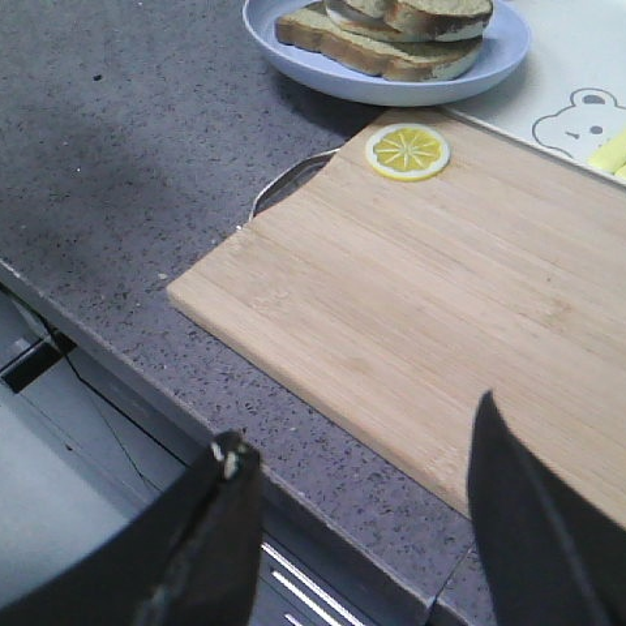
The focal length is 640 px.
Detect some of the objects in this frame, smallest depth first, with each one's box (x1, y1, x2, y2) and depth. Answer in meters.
lemon slice: [365, 123, 450, 181]; 0.439 m
bread slice: [275, 0, 483, 82]; 0.497 m
blue plate: [243, 0, 531, 107]; 0.511 m

